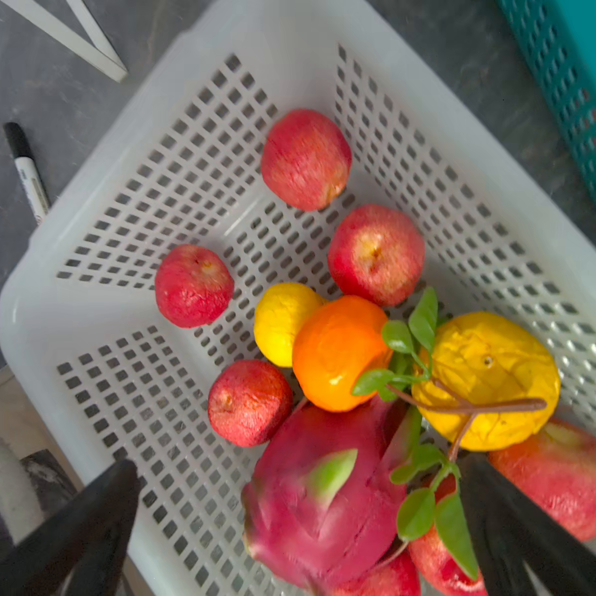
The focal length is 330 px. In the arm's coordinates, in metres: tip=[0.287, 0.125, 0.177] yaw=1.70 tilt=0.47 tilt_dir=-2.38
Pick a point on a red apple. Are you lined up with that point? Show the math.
Red apple: at (306, 156)
Going straight down, the gripper lands at: (342, 378)
Error right in the picture ≈ -0.026 m
Error up in the picture ≈ 0.112 m
Picture right, in the arm's axes = (cos(yaw), sin(yaw)) = (cos(1.70), sin(1.70)) = (-0.129, 0.992)
Picture up, in the arm's axes = (-sin(yaw), cos(yaw)) = (-0.992, -0.129)
Move = error right × picture right + error up × picture up = -0.026 × (-0.129, 0.992) + 0.112 × (-0.992, -0.129) = (-0.108, -0.040) m
Target = tip + move = (0.287, 0.125) + (-0.108, -0.040) = (0.179, 0.085) m
Length of the move = √((-0.108)² + (-0.040)²) = 0.115 m
Lined up (within 0.02 m)? 0.115 ≥ 0.02, so no
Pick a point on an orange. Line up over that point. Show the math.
Orange: at (339, 348)
Going straight down, the gripper lands at: (342, 378)
Error right in the picture ≈ -0.001 m
Error up in the picture ≈ 0.014 m
Picture right, in the arm's axes = (cos(yaw), sin(yaw)) = (cos(1.70), sin(1.70)) = (-0.129, 0.992)
Picture up, in the arm's axes = (-sin(yaw), cos(yaw)) = (-0.992, -0.129)
Move = error right × picture right + error up × picture up = -0.001 × (-0.129, 0.992) + 0.014 × (-0.992, -0.129) = (-0.014, -0.003) m
Target = tip + move = (0.287, 0.125) + (-0.014, -0.003) = (0.273, 0.122) m
Length of the move = √((-0.014)² + (-0.003)²) = 0.014 m
Already lined up (within 0.02 m)? 0.014 < 0.02, so yes
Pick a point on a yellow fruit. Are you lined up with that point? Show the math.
Yellow fruit: at (290, 301)
Going straight down, the gripper lands at: (342, 378)
Error right in the picture ≈ -0.037 m
Error up in the picture ≈ 0.032 m
Picture right, in the arm's axes = (cos(yaw), sin(yaw)) = (cos(1.70), sin(1.70)) = (-0.129, 0.992)
Picture up, in the arm's axes = (-sin(yaw), cos(yaw)) = (-0.992, -0.129)
Move = error right × picture right + error up × picture up = -0.037 × (-0.129, 0.992) + 0.032 × (-0.992, -0.129) = (-0.027, -0.041) m
Target = tip + move = (0.287, 0.125) + (-0.027, -0.041) = (0.260, 0.084) m
Length of the move = √((-0.027)² + (-0.041)²) = 0.049 m
Lined up (within 0.02 m)? 0.049 ≥ 0.02, so no
